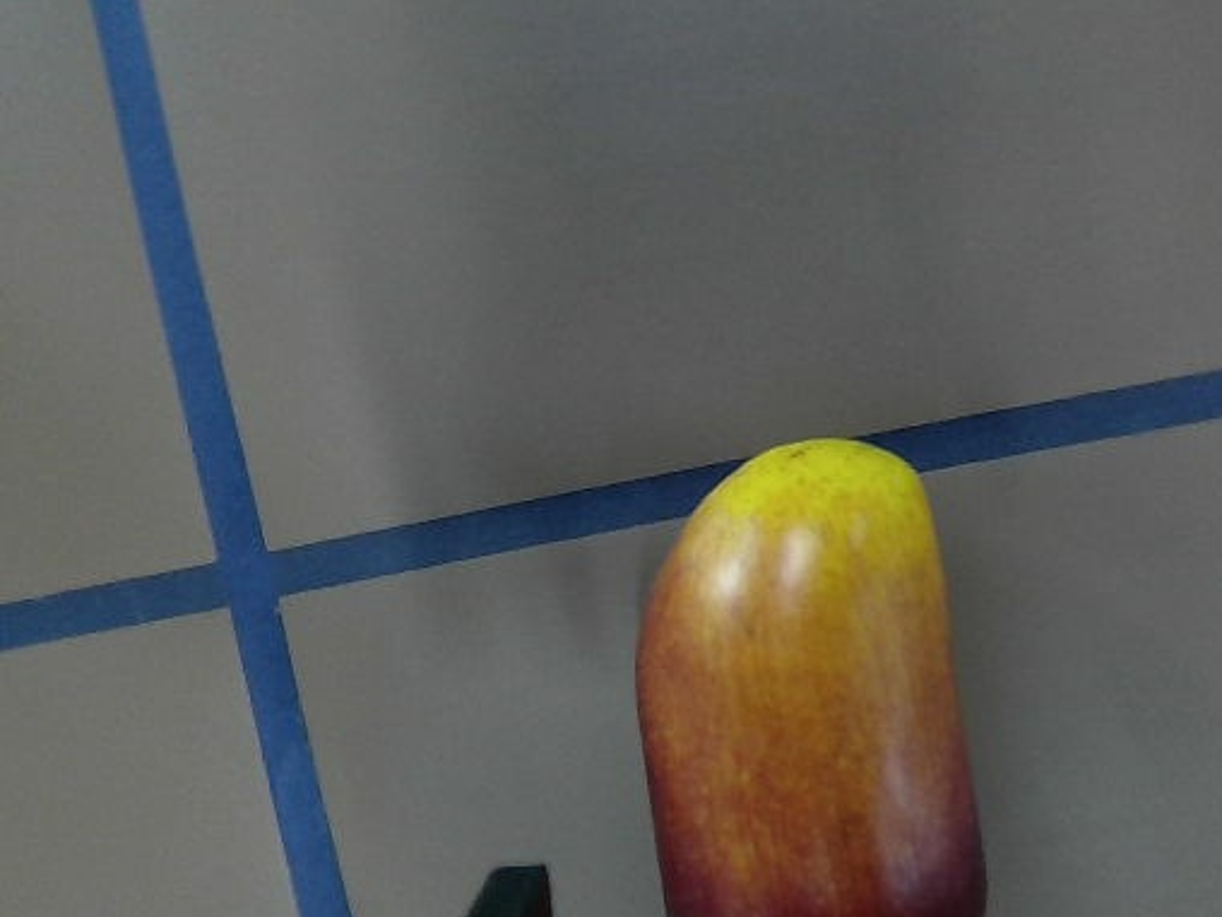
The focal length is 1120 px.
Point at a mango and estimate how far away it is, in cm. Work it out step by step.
Location: (804, 749)
Opposite edges: (647, 783), (964, 739)
Span in pixels = √((964 − 647)² + (783 − 739)²) = 320 px
Physical span ≈ 5.9 cm
Depth = focal length × physical span ÷ span in pixels = 1120 × 5.9 ÷ 320 = 20.6 cm
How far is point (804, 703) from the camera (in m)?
0.19
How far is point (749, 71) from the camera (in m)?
0.23
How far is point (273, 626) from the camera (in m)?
0.23
